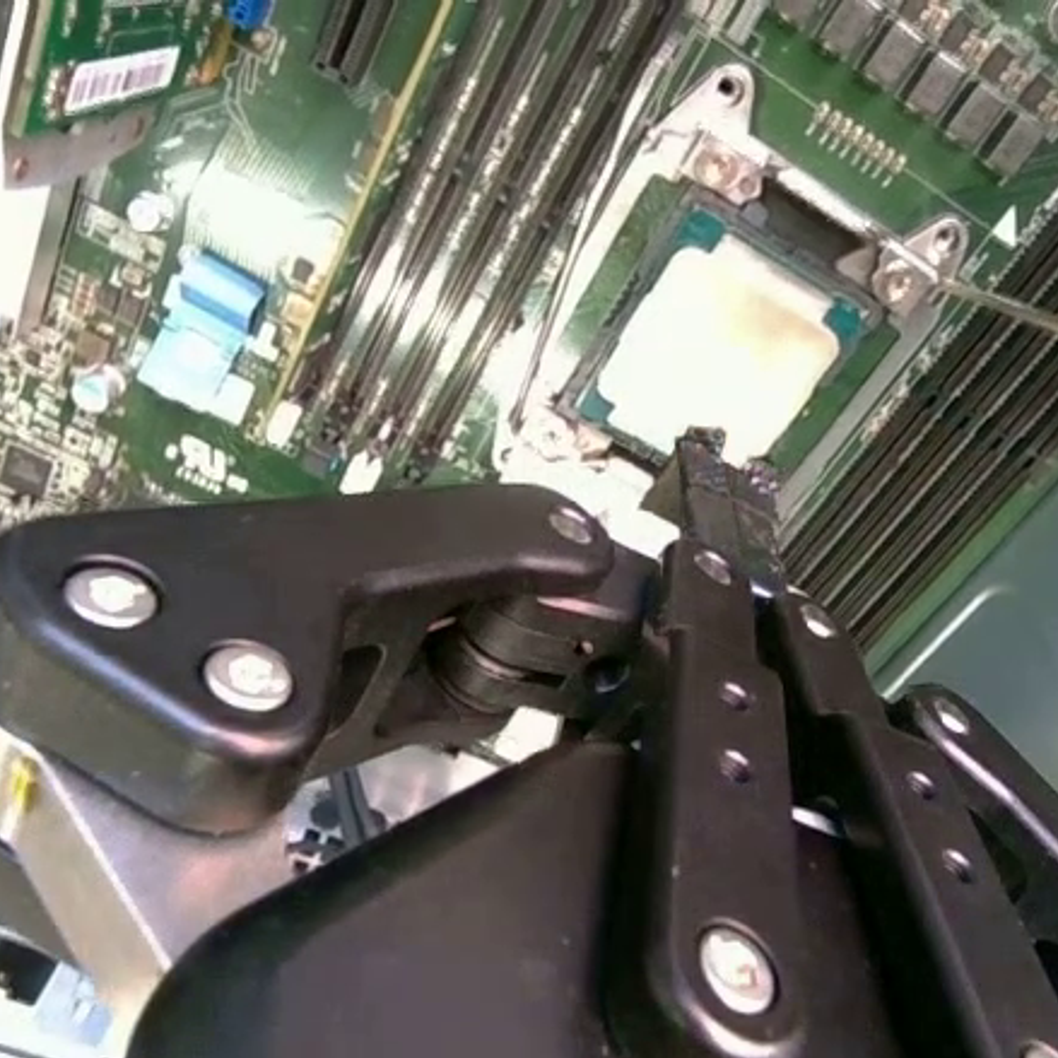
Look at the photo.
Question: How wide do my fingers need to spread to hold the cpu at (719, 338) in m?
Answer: Looks like 0.043 m.

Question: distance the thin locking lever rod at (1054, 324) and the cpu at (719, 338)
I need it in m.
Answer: 0.074 m

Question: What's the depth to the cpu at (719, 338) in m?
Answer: It's roughly 0.207 m from the lens.

